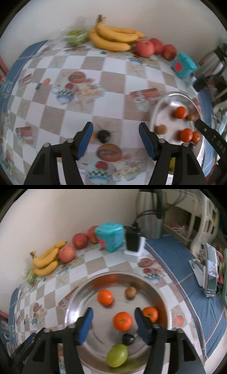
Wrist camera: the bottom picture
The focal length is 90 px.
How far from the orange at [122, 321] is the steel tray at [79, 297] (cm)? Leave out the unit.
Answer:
12.2
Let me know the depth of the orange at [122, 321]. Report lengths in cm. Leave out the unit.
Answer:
15.2
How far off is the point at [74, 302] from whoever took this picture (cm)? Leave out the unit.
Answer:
19.8
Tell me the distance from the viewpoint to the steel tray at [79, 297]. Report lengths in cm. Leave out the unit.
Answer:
20.7
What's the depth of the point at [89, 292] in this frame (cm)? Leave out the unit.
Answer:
21.9
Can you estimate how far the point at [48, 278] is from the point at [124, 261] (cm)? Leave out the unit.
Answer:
31.7
